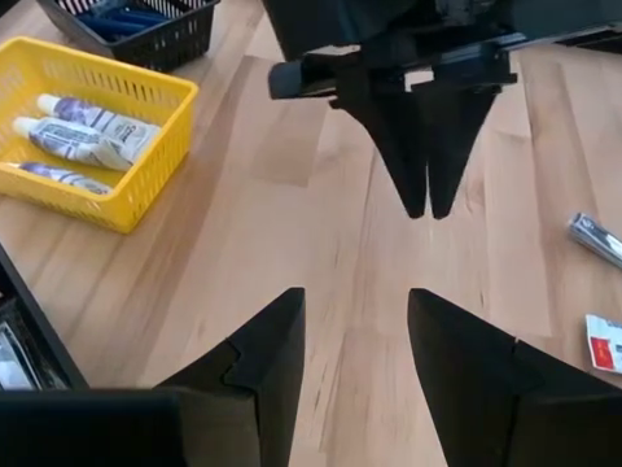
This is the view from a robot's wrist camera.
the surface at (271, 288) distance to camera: 0.274 m
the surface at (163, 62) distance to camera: 0.372 m
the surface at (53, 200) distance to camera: 0.270 m
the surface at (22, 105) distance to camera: 0.323 m
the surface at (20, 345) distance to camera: 0.235 m
